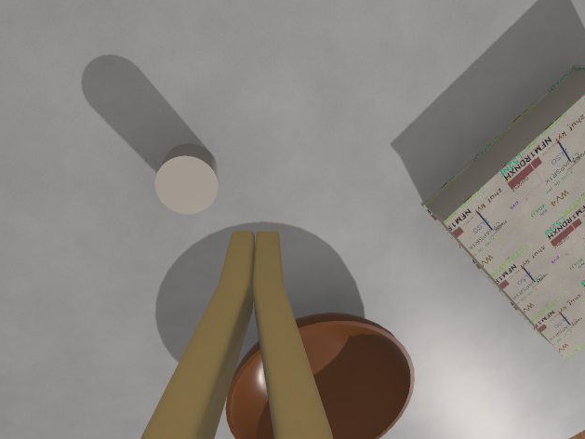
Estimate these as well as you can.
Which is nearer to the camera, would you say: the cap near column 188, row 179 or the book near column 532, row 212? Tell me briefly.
That would be the cap.
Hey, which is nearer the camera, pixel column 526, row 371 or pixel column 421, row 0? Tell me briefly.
pixel column 421, row 0
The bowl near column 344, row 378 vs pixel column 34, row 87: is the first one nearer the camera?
no
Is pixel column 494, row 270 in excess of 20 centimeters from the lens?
yes
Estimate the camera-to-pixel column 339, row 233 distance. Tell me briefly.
Approximately 26.5 centimeters.
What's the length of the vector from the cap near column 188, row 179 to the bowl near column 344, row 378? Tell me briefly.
Just about 20.8 centimeters.
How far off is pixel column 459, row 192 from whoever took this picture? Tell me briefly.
Estimated at 25.0 centimeters.
